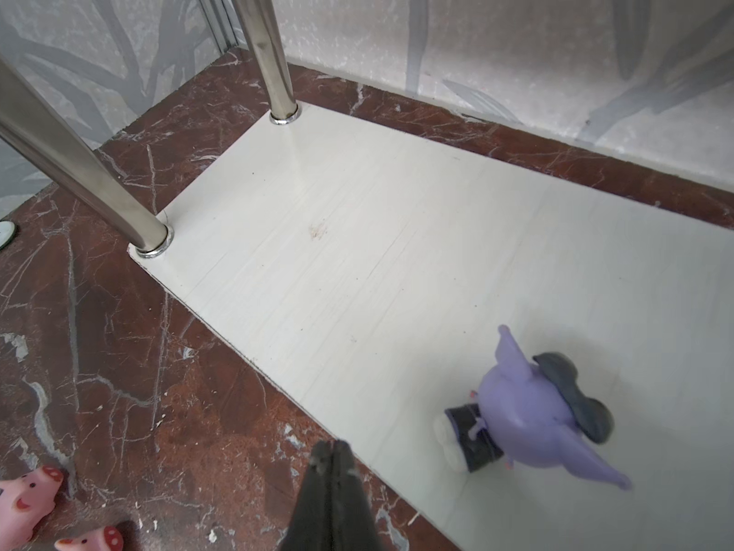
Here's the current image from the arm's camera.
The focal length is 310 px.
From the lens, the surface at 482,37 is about 33.6 centimetres away.
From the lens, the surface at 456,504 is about 13.5 centimetres away.
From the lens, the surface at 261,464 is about 20.2 centimetres away.
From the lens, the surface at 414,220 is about 20.9 centimetres away.
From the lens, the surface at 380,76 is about 43.1 centimetres away.
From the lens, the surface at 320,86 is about 41.8 centimetres away.
